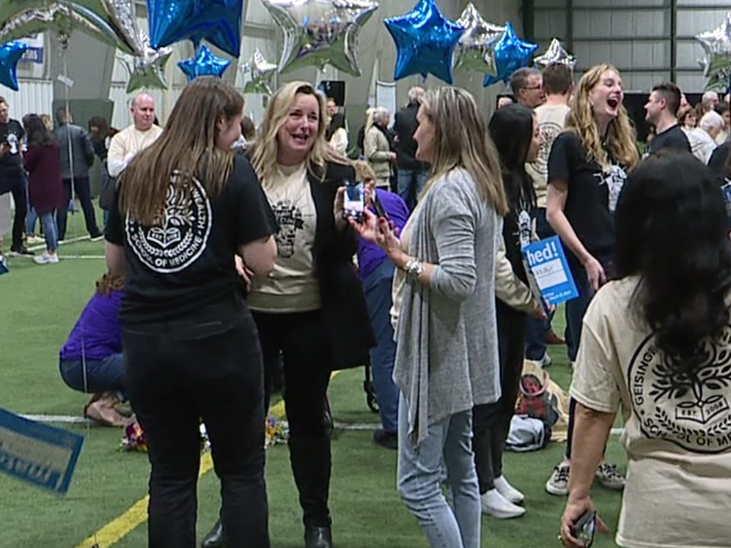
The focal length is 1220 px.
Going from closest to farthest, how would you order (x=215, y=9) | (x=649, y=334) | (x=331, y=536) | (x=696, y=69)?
(x=649, y=334)
(x=331, y=536)
(x=215, y=9)
(x=696, y=69)

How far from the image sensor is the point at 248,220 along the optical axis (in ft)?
11.8

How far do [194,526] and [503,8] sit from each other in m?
29.4

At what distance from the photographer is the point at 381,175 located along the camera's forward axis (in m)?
15.3

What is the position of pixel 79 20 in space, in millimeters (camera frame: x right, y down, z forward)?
(-1151, -1022, 4982)

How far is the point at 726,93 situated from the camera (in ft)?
79.4

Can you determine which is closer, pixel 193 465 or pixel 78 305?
pixel 193 465

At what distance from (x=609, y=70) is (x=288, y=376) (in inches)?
81.1

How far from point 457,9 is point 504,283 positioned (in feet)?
78.1

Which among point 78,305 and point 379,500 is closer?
point 379,500

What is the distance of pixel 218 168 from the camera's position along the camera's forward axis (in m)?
3.59

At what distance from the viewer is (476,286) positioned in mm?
3708

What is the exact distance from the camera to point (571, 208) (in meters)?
5.33

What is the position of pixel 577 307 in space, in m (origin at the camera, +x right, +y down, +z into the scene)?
(0.98, 0.15, 5.57)

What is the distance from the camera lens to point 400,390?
3726 millimetres

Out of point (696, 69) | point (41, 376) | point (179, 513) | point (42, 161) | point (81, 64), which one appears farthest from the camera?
point (696, 69)

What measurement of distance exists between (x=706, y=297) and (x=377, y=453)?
12.5 feet

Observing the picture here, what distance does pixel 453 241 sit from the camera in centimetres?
362

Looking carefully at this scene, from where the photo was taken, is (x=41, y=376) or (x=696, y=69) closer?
(x=41, y=376)

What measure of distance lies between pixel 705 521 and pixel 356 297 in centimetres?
209

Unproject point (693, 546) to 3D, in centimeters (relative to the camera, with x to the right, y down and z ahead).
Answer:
(67, 56, 245)

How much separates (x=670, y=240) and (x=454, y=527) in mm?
1583

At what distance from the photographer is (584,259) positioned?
5183 millimetres
